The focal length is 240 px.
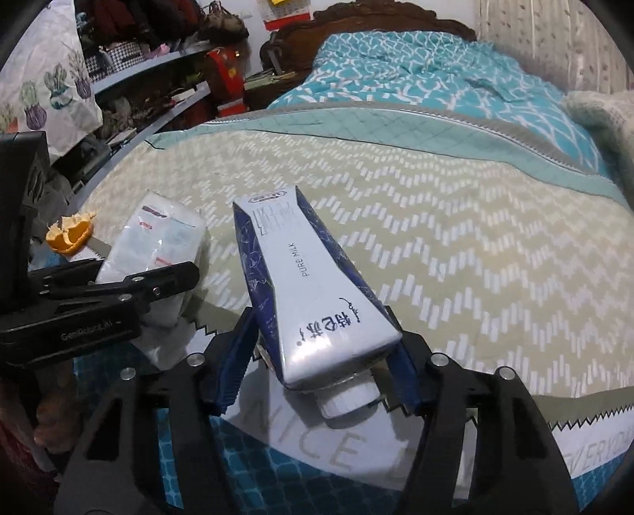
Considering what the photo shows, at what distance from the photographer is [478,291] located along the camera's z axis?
0.13 m

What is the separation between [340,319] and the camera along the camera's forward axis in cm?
8.7

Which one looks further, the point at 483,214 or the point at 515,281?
the point at 483,214

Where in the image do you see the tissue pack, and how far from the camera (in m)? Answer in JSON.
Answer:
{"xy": [155, 246], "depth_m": 0.137}

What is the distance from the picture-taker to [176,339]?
0.460ft

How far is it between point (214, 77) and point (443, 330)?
6.487ft

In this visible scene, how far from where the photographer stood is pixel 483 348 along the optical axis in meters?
0.11

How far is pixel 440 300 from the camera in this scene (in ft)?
0.45

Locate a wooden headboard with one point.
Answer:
[377,23]

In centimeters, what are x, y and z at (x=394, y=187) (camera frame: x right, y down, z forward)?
(7.3, -6.4, 21.9)

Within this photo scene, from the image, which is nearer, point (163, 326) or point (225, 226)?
point (163, 326)

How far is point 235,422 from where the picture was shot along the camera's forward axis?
10.4 centimetres

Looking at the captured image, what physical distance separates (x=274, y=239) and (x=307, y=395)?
82 mm

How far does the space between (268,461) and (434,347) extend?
107mm

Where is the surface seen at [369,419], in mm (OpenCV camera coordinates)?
(25, 80, 98)

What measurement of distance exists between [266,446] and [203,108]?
194.8 centimetres

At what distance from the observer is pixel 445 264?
0.15m

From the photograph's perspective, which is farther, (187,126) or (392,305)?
(187,126)

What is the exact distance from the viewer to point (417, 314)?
0.13m

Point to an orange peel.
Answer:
(69, 234)
